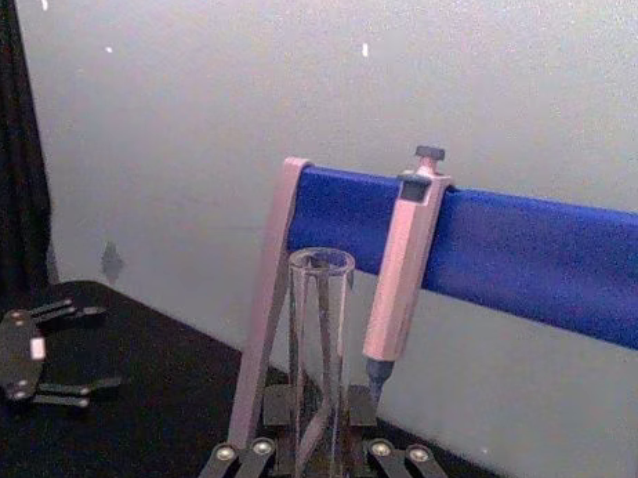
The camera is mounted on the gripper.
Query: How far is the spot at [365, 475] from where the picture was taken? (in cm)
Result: 13.6
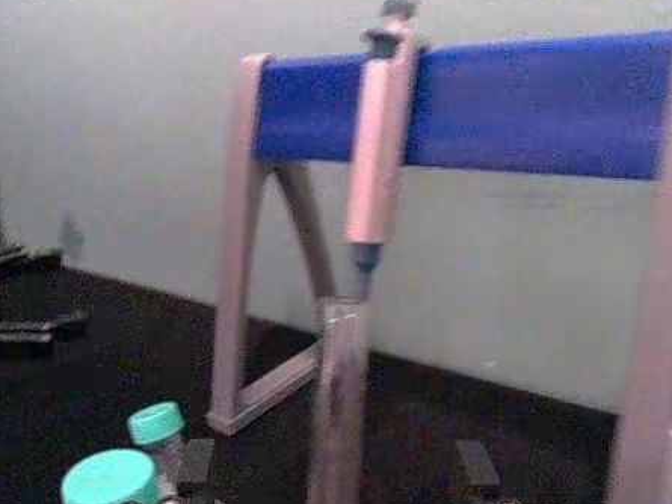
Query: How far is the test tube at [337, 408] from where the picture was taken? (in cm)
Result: 21.0
